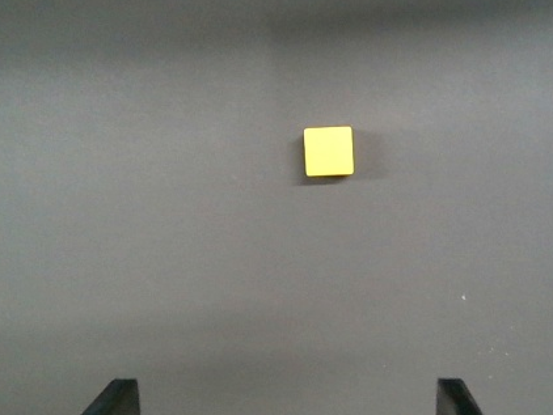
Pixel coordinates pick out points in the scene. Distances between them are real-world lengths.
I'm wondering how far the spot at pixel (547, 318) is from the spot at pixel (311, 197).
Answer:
Around 310 millimetres.
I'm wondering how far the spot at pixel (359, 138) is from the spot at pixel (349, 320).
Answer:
Around 214 millimetres.
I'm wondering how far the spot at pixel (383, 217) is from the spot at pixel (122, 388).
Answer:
Around 466 millimetres.
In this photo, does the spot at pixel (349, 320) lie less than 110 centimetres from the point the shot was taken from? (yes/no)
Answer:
yes
